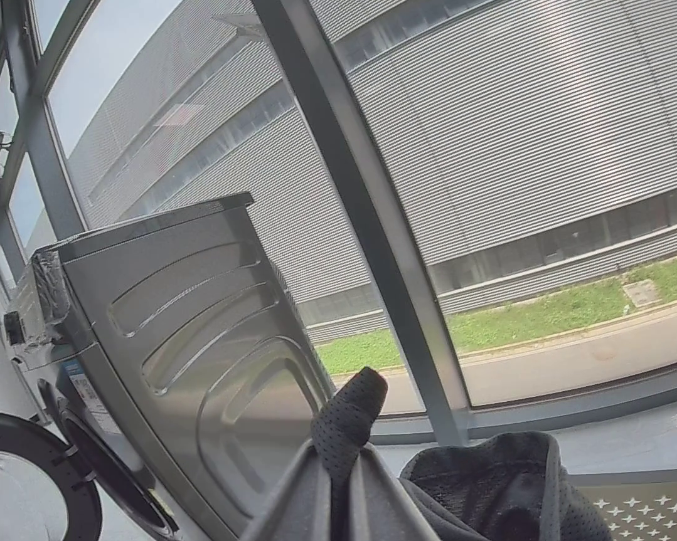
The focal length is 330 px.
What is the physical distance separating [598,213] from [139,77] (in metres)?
1.45

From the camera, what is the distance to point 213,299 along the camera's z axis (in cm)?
47.9

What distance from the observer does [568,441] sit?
2.174 ft

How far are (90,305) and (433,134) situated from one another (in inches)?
26.85

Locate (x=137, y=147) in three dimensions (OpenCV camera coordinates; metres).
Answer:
(-0.767, -0.472, 1.073)

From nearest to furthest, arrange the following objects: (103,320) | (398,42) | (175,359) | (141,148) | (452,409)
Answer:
(103,320) → (175,359) → (398,42) → (452,409) → (141,148)

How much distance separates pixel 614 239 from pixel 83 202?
6.884 ft

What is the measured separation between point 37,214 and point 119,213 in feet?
3.71

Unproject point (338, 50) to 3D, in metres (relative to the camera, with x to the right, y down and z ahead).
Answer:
(0.002, -0.505, 0.660)

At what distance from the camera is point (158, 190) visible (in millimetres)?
1088

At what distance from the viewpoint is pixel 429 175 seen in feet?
2.27

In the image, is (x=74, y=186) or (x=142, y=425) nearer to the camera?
(x=142, y=425)

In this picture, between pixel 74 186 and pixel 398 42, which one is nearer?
pixel 398 42

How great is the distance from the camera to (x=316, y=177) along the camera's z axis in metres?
0.81

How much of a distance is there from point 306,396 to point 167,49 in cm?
112.9

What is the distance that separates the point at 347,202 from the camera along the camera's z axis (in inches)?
25.94

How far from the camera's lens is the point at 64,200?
1319 mm

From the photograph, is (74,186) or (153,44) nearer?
(153,44)

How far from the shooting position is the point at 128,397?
1.068 feet

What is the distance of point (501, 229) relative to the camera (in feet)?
2.21

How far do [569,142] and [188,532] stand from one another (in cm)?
95.6

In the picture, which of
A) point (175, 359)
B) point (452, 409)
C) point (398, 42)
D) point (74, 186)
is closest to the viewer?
point (175, 359)

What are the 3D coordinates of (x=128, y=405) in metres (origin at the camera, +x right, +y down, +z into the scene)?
(-0.244, 0.159, 0.322)
